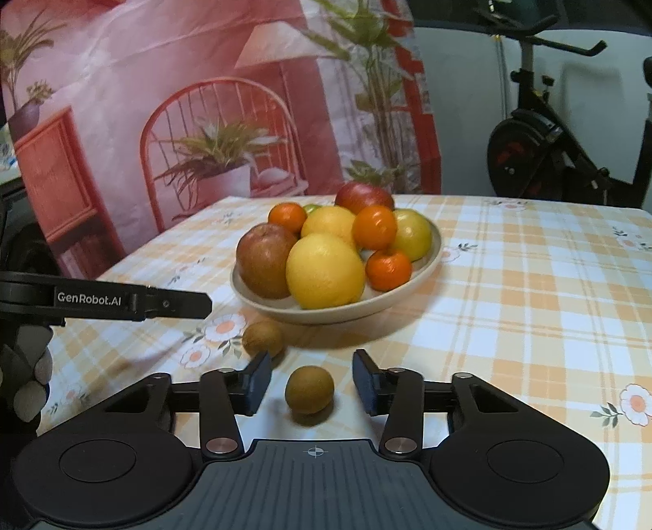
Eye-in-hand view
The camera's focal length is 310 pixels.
Q: is the red apple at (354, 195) farther from the camera than the bowl at (383, 301) or closer? one word please
A: Farther.
Q: Picture-wise, does getting the bowl at (383, 301) to the red apple require moving it down or up?
A: Up.
Q: Is the lemon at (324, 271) less than 3.5 cm in width?
A: Nope.
Q: Quick check: is the orange at (374, 225) less than 2 cm wide?
A: Nope.
Q: how far and which way, in camera directions (left/right, up/down, forward/back), is the orange at (374, 225) from the red apple at (354, 195)?
A: Right by 0.5 cm; down by 4.3 cm; back by 6.7 cm.
